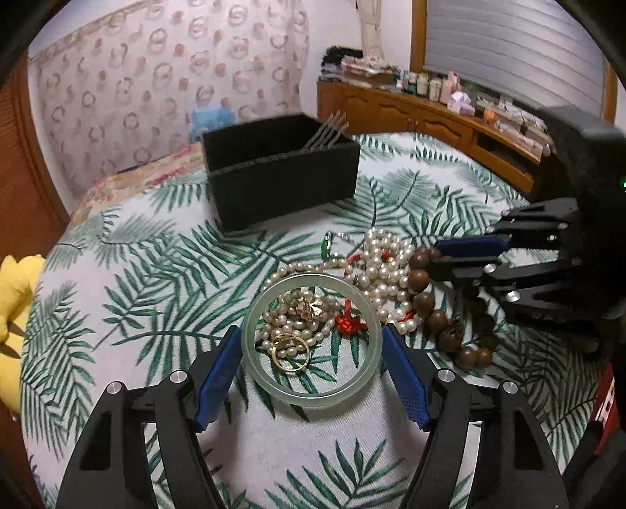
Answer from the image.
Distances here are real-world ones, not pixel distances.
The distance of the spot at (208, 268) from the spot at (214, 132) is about 16.6 cm.
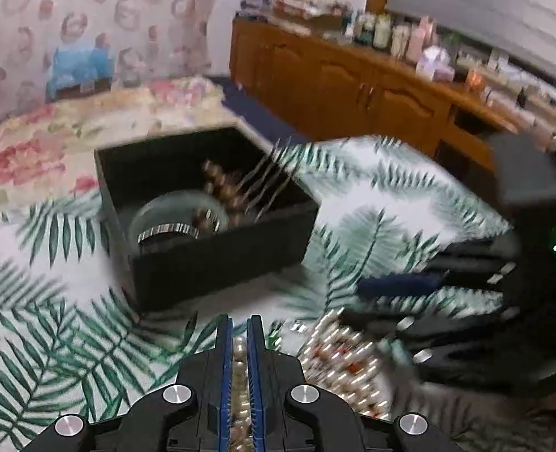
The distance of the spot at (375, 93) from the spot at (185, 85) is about 79.8 cm.
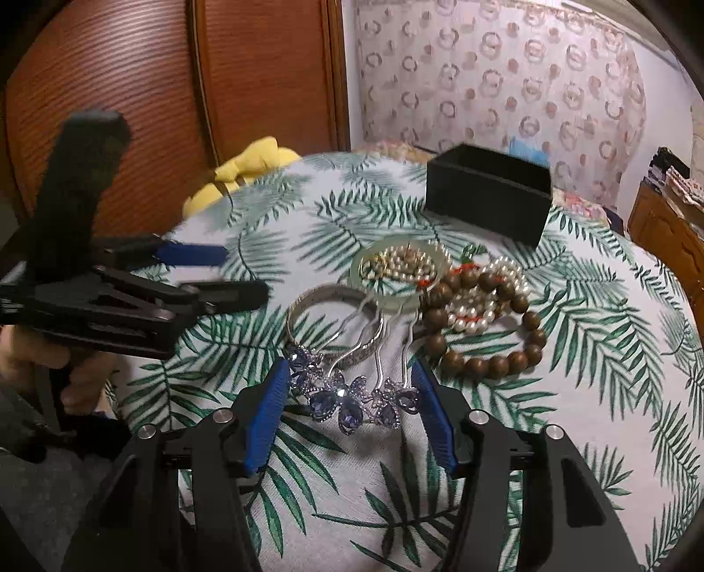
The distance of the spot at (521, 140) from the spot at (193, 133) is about 203.2 cm.
